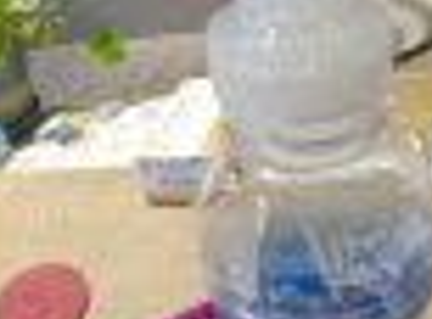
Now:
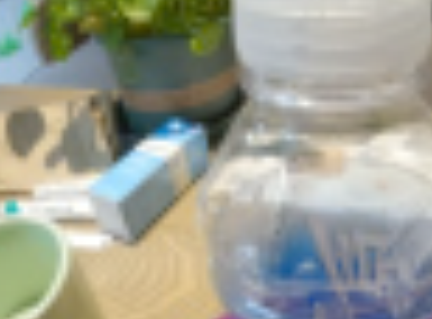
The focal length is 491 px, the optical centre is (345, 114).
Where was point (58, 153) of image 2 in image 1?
out of view
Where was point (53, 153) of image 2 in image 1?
out of view
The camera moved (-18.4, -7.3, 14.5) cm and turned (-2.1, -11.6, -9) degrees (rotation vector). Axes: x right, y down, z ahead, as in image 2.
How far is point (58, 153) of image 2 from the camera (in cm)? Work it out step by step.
Same point in image 1: out of view, so can't triangulate
Depth ≈ 42.3 cm
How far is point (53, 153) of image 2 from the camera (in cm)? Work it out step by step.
Same point in image 1: out of view, so can't triangulate
Depth ≈ 42.2 cm
